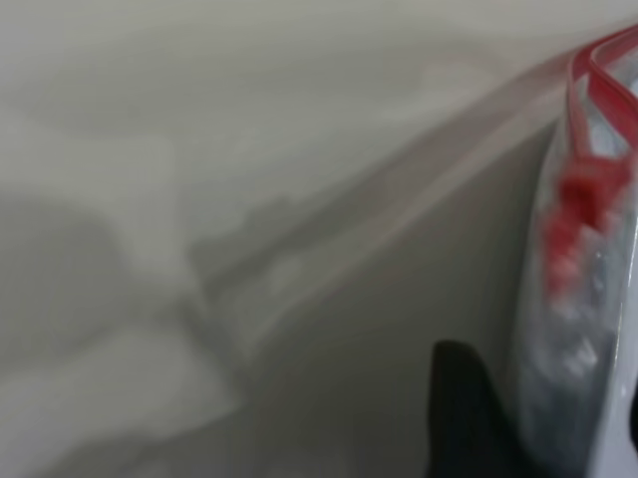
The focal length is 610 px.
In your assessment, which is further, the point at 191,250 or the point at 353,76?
the point at 353,76

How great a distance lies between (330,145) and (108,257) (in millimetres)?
64

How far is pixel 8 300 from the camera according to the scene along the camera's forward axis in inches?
3.95

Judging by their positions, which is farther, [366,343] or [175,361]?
[366,343]

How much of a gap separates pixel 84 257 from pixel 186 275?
20 millimetres

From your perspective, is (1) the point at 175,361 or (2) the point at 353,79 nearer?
(1) the point at 175,361

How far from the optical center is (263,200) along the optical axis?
0.136 meters

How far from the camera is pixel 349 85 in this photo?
15.8cm

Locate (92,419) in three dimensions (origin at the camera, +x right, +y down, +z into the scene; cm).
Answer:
(-4.1, 3.0, 10.8)

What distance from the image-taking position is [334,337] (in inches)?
5.83

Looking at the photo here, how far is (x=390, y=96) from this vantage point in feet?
0.555

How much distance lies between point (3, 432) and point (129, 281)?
32 millimetres

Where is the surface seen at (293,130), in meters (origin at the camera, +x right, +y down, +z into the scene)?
(-0.008, -0.027, 0.144)

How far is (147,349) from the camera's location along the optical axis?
0.379 feet

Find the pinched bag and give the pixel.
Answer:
(588, 328)

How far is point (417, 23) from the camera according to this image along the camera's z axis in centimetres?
18.0

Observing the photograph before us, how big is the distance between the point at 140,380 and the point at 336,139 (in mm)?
75

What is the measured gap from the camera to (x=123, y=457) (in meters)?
0.111
